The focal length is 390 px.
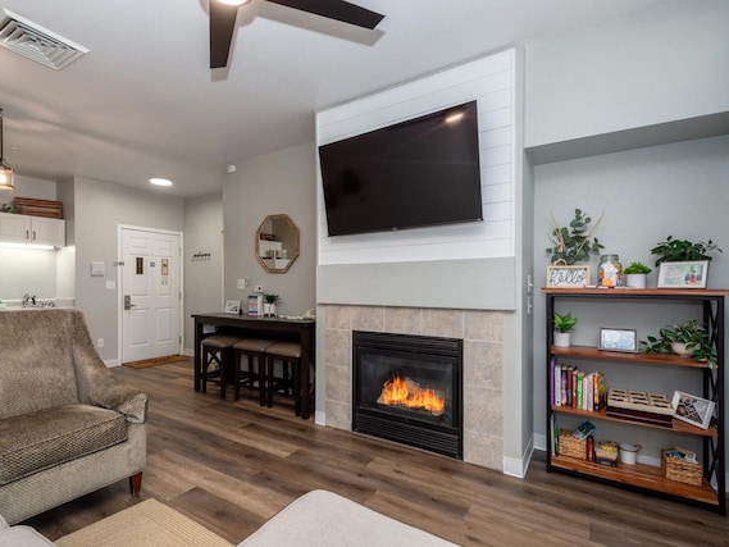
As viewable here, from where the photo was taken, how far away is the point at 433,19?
7.15 ft

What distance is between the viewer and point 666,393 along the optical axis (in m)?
2.49

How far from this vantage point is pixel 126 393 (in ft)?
6.91

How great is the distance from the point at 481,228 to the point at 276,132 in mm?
2247

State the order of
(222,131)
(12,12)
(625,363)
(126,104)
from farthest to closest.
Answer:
(222,131) > (126,104) > (625,363) > (12,12)

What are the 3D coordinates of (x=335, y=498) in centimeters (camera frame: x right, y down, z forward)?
(-10, 76, 131)

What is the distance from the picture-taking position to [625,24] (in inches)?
87.7

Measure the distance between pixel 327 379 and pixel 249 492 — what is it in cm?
116

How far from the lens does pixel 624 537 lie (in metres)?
1.89

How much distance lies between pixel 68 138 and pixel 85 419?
10.4 ft

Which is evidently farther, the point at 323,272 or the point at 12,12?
the point at 323,272

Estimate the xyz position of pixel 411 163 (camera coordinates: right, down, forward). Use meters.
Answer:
(0.32, -0.75, 2.66)

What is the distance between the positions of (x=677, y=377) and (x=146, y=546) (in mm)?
3046

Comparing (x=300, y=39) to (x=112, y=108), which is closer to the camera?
(x=300, y=39)

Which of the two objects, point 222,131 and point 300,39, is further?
point 222,131

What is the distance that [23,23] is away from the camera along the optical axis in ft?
6.74

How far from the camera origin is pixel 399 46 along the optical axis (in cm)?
243

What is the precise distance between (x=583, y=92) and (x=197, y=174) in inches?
174

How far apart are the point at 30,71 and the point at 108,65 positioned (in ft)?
1.86

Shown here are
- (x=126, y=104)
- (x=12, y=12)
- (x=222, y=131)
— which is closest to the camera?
(x=12, y=12)

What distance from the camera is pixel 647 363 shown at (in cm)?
229

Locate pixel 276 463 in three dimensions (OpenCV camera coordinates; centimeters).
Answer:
(-59, 125, 256)

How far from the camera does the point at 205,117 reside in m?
3.35
